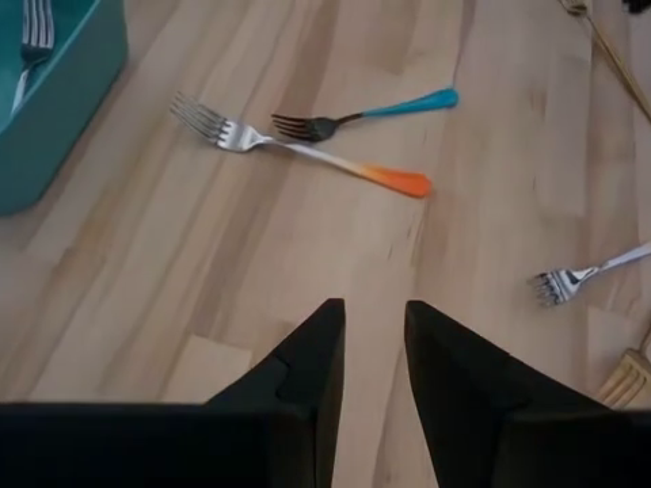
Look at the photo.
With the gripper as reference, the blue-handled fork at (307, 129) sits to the left.
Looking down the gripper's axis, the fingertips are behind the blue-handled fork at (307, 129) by 26.6 cm.
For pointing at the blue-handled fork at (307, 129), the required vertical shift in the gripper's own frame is up.
